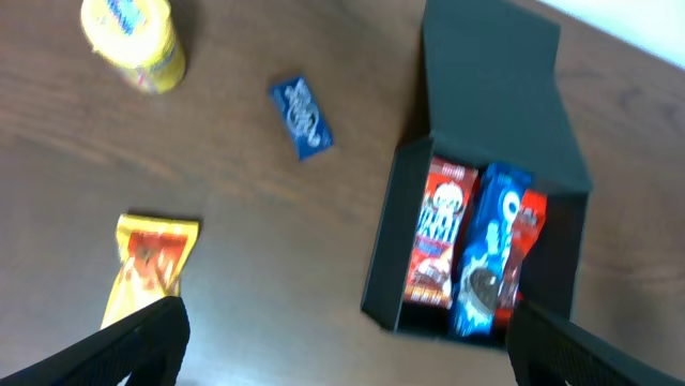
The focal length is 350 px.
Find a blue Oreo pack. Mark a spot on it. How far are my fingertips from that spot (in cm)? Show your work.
Where the fingertips would meet: at (341, 317), depth ≈ 9.5 cm
Blue Oreo pack: at (291, 94), depth ≈ 34.1 cm
Forward = object depth − fingertip depth = 34.1 − 9.5 = 24.6 cm
Right of the fingertips ≈ -5.2 cm
Down from the fingertips ≈ -13.1 cm
Total distance = √(forward² + right² + down²) = √(24.6² + (-5.2)² + (-13.1)²) = 28.4 cm
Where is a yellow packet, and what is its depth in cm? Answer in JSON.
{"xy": [155, 240], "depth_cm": 30.2}
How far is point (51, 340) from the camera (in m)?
0.293
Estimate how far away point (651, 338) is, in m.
0.488
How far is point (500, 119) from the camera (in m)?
0.370
